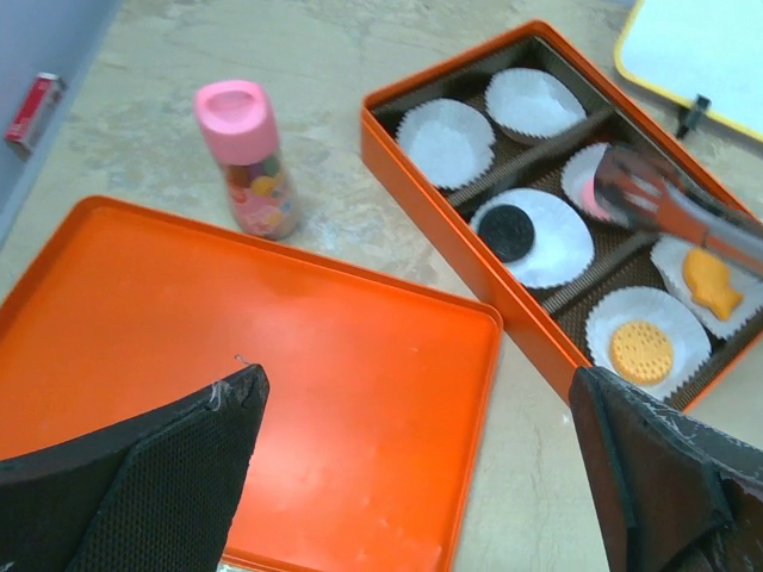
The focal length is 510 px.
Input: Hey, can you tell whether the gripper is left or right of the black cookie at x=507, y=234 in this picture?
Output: left
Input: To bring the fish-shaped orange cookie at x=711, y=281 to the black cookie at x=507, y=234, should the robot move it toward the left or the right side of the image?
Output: left
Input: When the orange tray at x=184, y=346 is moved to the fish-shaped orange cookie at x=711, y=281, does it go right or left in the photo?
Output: right
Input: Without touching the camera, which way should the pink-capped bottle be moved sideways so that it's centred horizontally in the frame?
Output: right
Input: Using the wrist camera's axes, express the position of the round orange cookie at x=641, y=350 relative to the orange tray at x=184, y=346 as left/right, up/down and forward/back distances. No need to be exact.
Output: right by 13 inches, down by 0 inches and forward by 1 inch
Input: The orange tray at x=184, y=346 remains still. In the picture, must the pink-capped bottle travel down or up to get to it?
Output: down
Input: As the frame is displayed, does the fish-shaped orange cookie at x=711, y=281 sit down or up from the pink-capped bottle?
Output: down
